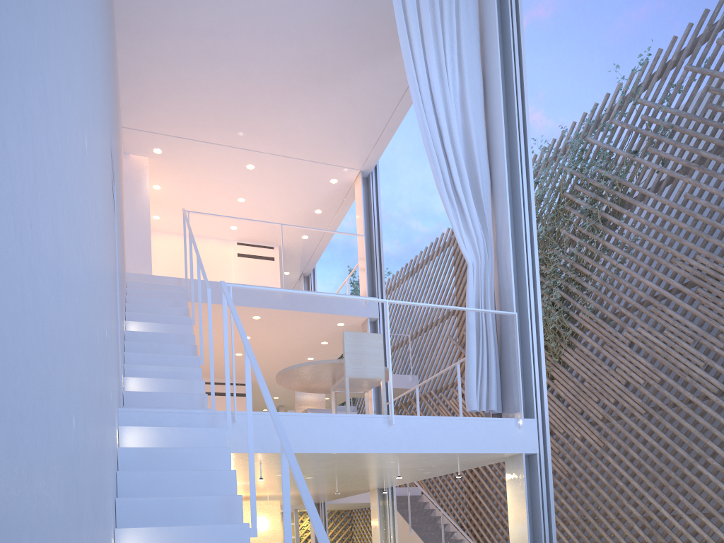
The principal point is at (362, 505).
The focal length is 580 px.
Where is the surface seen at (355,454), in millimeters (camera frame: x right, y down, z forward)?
(-28, -217, 2463)

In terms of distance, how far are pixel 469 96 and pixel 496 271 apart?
0.86m

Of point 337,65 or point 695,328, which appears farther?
point 695,328

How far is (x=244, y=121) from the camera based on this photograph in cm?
397

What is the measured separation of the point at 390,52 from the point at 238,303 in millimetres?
1780

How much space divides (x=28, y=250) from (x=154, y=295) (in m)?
3.59

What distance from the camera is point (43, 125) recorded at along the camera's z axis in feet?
1.97

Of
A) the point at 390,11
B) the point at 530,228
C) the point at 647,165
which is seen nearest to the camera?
the point at 530,228

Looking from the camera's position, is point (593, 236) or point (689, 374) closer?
point (689, 374)

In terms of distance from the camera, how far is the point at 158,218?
510 centimetres

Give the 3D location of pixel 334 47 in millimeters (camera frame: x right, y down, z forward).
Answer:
(-159, -2677, 3397)

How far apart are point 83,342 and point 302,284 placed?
227 inches

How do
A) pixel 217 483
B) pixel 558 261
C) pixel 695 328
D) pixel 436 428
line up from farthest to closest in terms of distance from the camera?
pixel 558 261 > pixel 695 328 > pixel 436 428 > pixel 217 483

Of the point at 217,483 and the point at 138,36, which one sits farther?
the point at 138,36

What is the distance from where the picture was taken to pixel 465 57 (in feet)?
9.39

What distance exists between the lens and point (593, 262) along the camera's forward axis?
4.53 meters

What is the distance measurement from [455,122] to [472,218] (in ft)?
1.55

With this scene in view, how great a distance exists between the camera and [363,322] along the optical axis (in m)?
4.62

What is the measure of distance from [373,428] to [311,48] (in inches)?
100

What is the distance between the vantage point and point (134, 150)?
420cm

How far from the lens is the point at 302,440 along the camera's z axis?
235 centimetres

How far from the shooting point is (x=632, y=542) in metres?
4.35

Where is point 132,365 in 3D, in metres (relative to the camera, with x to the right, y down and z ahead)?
(-1.11, -0.68, 2.82)
